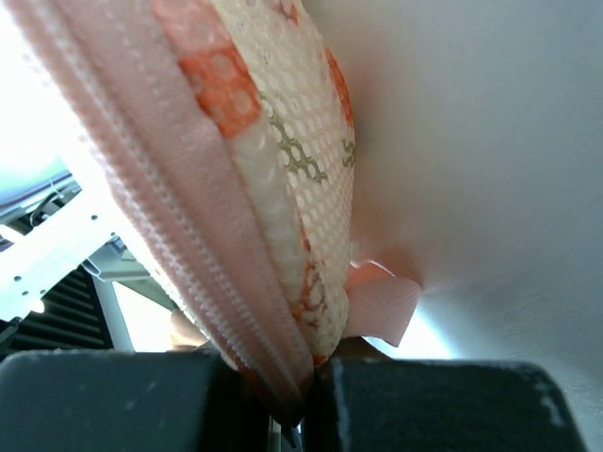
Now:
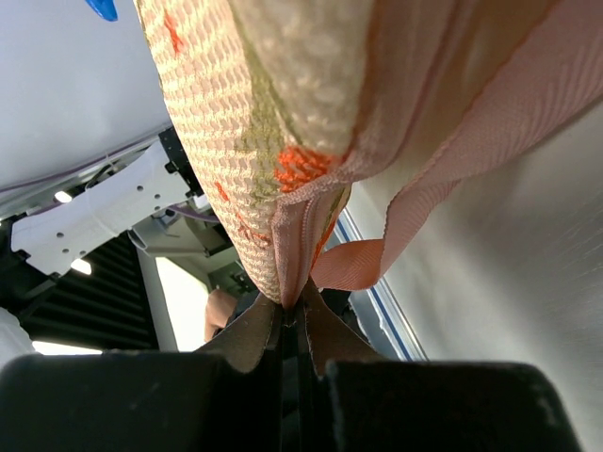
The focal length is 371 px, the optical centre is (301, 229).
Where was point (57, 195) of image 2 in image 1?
[2, 231]
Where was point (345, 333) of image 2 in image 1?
on the gripper
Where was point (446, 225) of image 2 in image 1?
hidden
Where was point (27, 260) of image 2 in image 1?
out of view
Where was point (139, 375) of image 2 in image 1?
on the gripper
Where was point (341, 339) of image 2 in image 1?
on the gripper
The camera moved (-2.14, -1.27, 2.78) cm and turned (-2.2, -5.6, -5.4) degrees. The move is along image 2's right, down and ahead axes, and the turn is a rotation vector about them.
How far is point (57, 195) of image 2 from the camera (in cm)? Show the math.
In image 1: (2, 231)
Lens distortion: small
Corrected for the turn = (2, 231) rotated by (2.2, 5.6, 5.4) degrees = (59, 192)
Shift in y = 192 - 195 = -3 px, too small to triangulate
Depth by eye ≈ 80.8 cm
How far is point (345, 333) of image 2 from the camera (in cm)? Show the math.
In image 1: it moves with the camera, so can't triangulate
Depth by eye ≈ 8.6 cm
